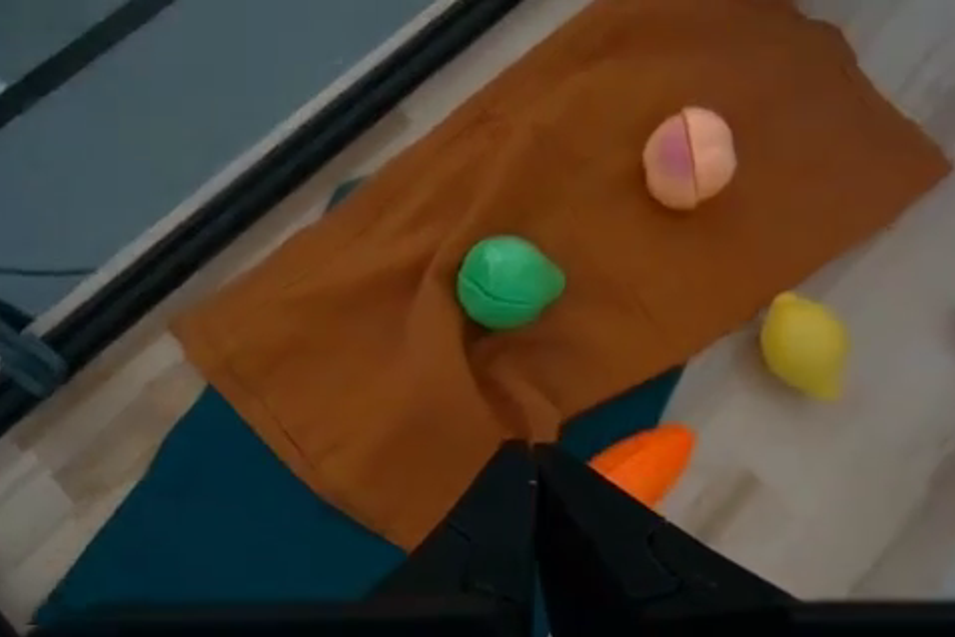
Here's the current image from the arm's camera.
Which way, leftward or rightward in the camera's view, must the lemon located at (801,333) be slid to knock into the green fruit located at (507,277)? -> Leftward
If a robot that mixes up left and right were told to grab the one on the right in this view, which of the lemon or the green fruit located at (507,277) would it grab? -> The green fruit
